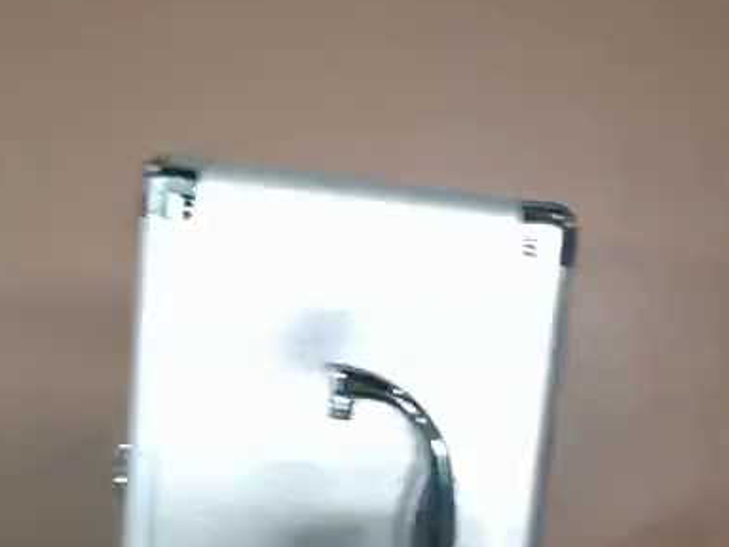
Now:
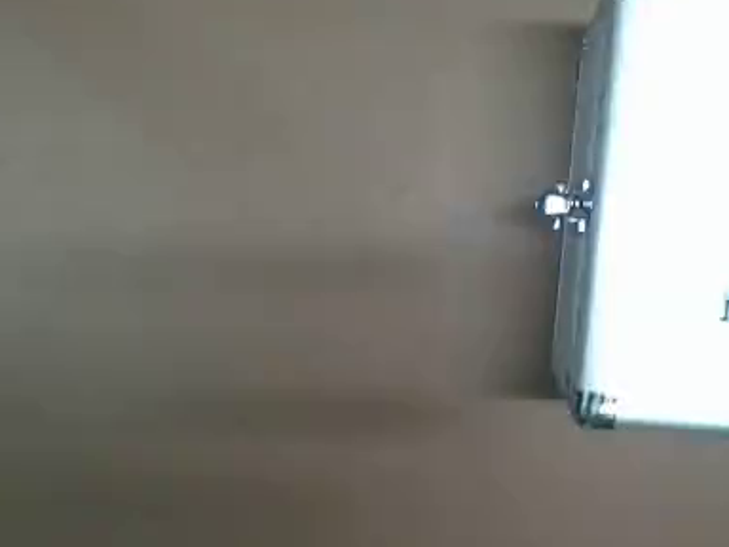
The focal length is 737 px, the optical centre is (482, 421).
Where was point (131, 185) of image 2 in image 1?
out of view
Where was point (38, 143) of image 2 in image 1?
out of view
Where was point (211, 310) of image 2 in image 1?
out of view
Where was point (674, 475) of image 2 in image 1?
out of view
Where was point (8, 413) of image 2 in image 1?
out of view
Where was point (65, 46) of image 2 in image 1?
out of view
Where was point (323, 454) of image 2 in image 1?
out of view
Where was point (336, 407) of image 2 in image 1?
out of view
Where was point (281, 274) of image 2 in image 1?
out of view
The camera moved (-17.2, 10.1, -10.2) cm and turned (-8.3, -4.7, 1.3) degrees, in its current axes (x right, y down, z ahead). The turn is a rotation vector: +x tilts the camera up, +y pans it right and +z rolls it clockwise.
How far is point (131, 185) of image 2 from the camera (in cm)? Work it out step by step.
Same point in image 1: out of view, so can't triangulate
Depth ~ 52.0 cm
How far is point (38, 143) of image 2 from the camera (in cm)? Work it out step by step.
Same point in image 1: out of view, so can't triangulate
Depth ~ 51.3 cm
